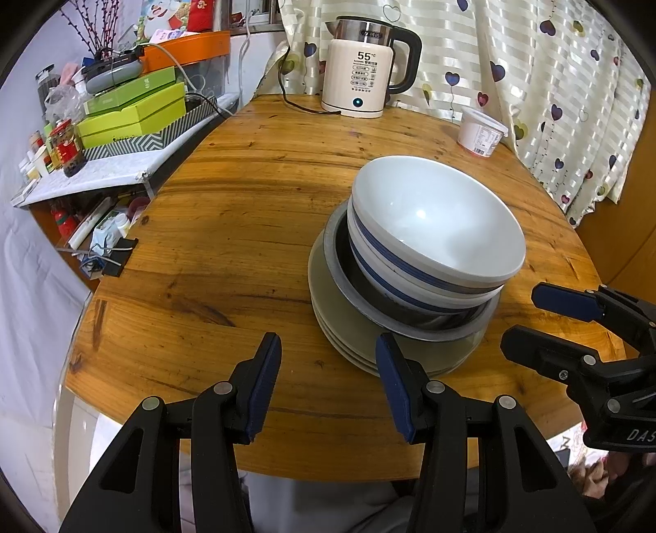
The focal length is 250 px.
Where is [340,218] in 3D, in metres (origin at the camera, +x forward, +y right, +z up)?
(0.164, 0.010, 0.038)

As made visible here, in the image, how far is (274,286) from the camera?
20.4 cm

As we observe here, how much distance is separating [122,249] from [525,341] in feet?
1.13

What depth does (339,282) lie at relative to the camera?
0.14 m

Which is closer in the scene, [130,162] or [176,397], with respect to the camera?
[176,397]

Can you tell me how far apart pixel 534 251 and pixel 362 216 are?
0.32m

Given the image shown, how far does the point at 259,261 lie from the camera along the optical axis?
218mm

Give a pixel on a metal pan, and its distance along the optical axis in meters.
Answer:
[410,323], 0.133 meters

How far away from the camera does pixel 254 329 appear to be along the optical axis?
0.593ft

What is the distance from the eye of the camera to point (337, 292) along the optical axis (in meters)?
0.16

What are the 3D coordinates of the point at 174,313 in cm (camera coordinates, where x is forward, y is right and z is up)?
(18.0, -12.5, -3.1)

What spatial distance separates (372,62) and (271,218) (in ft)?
1.33

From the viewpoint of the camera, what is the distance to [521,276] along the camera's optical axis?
0.783 feet

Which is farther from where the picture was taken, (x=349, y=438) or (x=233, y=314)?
(x=233, y=314)

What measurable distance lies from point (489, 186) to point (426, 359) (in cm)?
37.2

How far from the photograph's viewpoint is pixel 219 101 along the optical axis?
20.35 inches

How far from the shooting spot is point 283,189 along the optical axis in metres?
0.28

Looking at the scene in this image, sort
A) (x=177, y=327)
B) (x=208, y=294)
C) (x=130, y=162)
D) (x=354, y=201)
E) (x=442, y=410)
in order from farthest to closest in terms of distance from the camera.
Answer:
(x=130, y=162) → (x=208, y=294) → (x=177, y=327) → (x=354, y=201) → (x=442, y=410)
